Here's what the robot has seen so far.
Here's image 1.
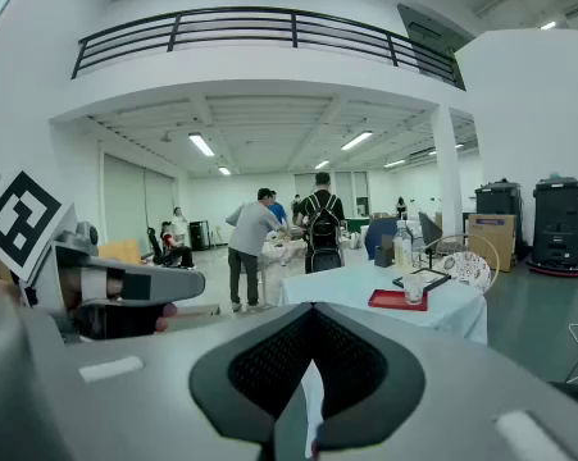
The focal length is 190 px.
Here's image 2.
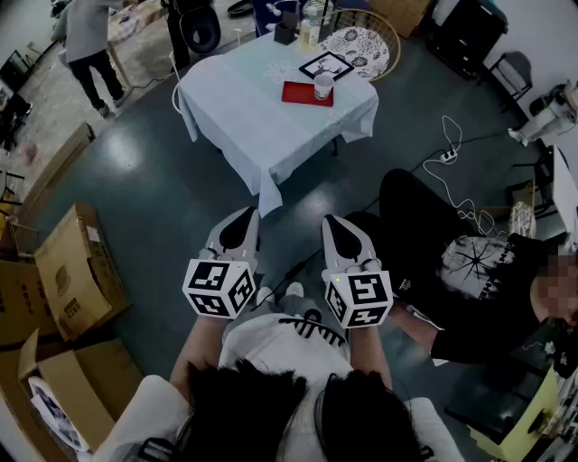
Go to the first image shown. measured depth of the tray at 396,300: 0.60 m
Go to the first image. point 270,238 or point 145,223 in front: point 270,238
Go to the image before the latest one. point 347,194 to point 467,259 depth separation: 4.72 m
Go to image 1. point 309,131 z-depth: 3.78 m
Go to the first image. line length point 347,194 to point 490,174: 3.86 m
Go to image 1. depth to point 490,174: 2.00 m
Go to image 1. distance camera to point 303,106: 2.70 m
